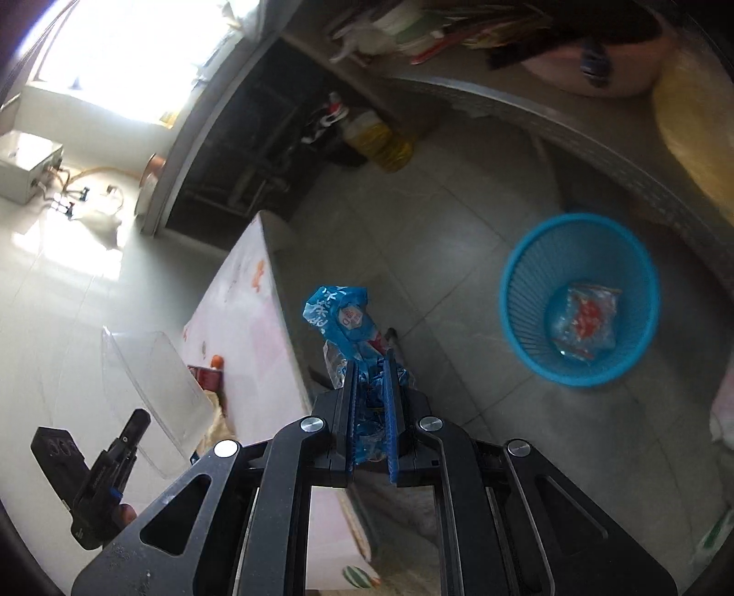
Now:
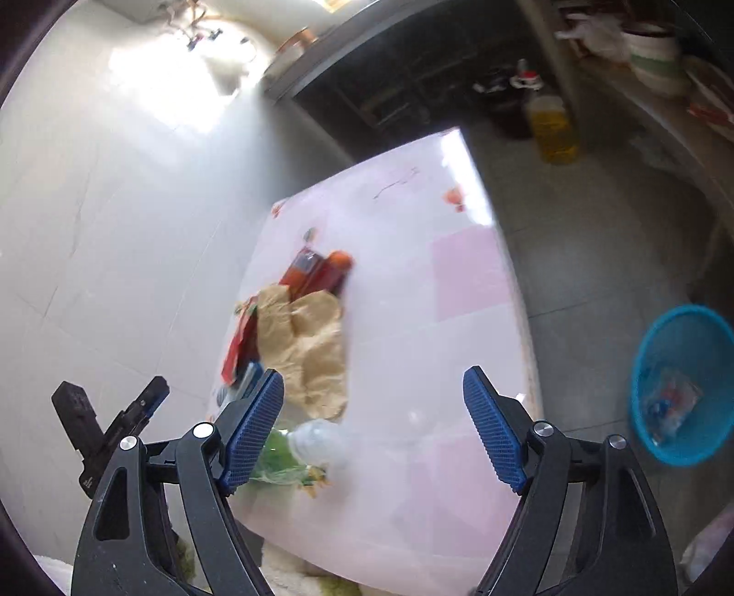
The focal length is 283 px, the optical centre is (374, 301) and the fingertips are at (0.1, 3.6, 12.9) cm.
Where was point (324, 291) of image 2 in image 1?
[206, 391]
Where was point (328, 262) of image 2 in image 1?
[206, 368]
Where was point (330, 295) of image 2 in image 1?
[212, 392]
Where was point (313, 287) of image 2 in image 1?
[201, 390]
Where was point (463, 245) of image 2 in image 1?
[262, 319]
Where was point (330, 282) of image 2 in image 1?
[211, 382]
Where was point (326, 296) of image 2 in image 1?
[208, 393]
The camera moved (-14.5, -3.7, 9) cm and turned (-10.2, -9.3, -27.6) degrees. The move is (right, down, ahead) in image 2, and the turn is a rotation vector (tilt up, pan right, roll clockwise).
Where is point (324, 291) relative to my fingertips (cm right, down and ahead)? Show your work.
In image 1: (206, 391)
Lens distortion: too large to triangulate
Depth ≈ 31.4 cm
Right of the camera = (x − centre x) × depth / focal length = (324 − 374) × 31.4 / 283 = -5.5 cm
Down from the camera = (y − centre y) × depth / focal length = (291 − 301) × 31.4 / 283 = -1.1 cm
Offset = (right, down, depth) − fingertips = (-5.5, -1.1, 31.4) − (0.1, 3.6, 12.9) = (-5.6, -4.7, 18.5) cm
Between the fingers? no
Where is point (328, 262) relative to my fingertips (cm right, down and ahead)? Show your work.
In image 1: (206, 368)
Lens distortion: too large to triangulate
Depth ≈ 32.9 cm
Right of the camera ≈ -5.4 cm
Down from the camera ≈ -4.7 cm
Offset = (right, down, depth) − fingertips = (-5.4, -4.7, 32.9) − (0.1, 3.6, 12.9) = (-5.5, -8.3, 20.0) cm
Between the fingers? no
